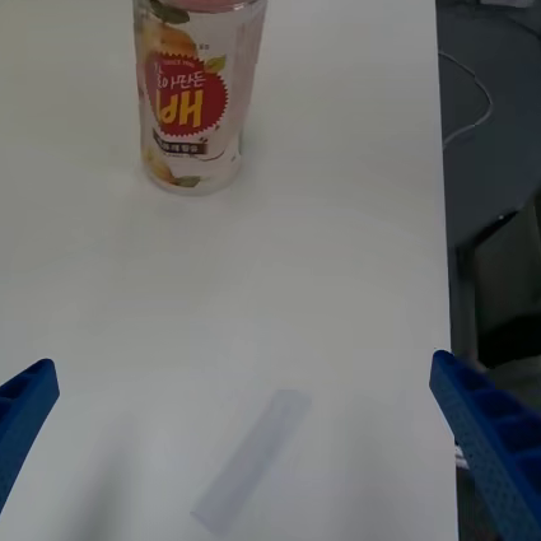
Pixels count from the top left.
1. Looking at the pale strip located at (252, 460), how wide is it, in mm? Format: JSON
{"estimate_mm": 19}
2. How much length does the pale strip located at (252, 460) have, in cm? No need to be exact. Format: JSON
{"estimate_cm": 8}
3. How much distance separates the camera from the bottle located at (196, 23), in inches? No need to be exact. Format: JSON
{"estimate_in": 9}
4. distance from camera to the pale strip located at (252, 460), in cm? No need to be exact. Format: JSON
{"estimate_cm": 25}
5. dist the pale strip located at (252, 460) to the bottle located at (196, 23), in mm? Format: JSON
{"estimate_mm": 214}
